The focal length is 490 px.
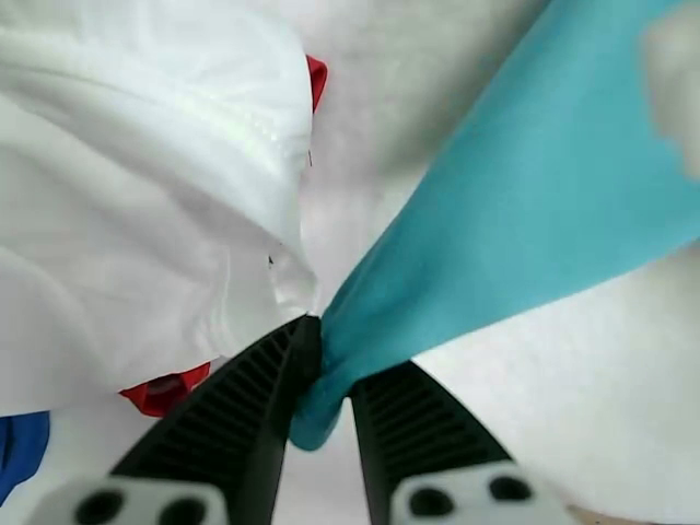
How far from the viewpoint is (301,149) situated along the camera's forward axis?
15.0cm

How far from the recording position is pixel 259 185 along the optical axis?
136 mm

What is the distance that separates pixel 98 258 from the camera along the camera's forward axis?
0.513 feet

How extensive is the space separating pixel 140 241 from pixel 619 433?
0.630 ft

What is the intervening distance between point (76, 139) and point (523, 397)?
0.179 metres

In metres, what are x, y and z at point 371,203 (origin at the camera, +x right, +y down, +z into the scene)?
(0.008, -0.021, 0.183)

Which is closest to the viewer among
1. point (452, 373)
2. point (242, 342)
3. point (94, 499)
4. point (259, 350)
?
point (94, 499)

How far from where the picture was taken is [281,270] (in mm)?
153

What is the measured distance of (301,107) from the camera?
0.144 m

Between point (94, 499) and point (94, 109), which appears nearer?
point (94, 499)

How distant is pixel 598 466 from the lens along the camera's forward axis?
0.201 meters

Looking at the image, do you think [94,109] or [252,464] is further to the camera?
[94,109]

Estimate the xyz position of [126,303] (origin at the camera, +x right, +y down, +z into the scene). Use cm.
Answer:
(-7.4, 1.4, 16.4)

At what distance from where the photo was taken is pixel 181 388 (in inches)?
7.18

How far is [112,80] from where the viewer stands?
0.399 feet

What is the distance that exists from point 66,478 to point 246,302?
153 mm

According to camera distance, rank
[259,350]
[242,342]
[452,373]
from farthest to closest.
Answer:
[452,373] > [242,342] > [259,350]

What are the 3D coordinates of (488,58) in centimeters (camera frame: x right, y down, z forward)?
(4.6, -6.8, 16.6)

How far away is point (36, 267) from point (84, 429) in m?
0.104

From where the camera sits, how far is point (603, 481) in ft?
0.663

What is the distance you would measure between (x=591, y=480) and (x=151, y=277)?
18.9 cm

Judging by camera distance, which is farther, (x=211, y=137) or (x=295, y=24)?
(x=295, y=24)

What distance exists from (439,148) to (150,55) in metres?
0.097
